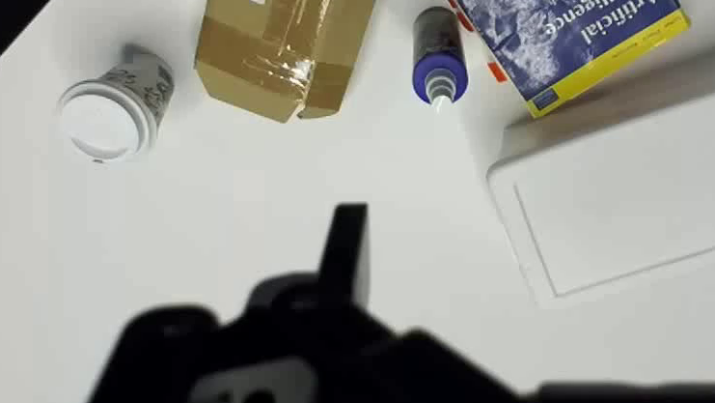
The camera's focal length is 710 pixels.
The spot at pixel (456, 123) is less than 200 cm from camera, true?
Yes.
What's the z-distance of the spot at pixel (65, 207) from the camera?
90.0 cm.
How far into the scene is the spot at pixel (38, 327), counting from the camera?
101.3 cm.
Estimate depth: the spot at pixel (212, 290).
95.2 cm.
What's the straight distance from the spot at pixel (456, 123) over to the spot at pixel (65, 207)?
48.6 cm.
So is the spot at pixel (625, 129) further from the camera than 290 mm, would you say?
Yes.
